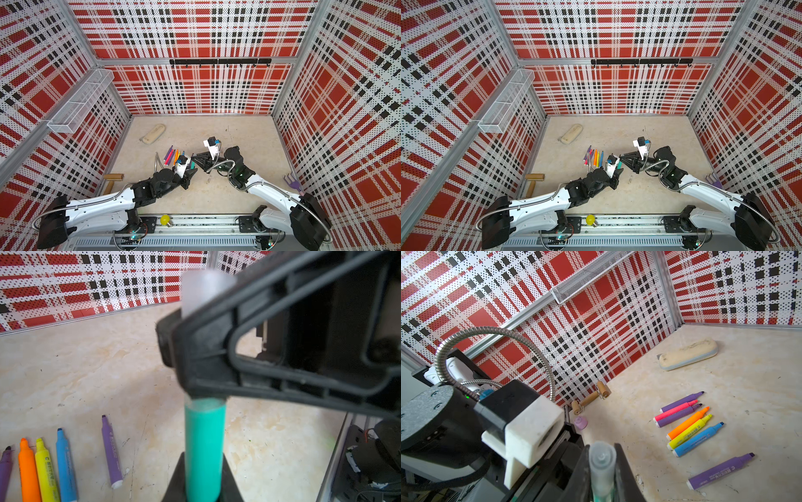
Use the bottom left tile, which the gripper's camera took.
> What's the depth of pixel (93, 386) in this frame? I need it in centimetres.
~32.8 centimetres
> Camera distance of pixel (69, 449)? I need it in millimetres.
~244 millimetres
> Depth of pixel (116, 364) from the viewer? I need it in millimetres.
~380 millimetres
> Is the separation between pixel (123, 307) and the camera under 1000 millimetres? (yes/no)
Yes
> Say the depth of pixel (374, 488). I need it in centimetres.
~27.1 centimetres
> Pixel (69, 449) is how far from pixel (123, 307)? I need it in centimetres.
~51.2 centimetres
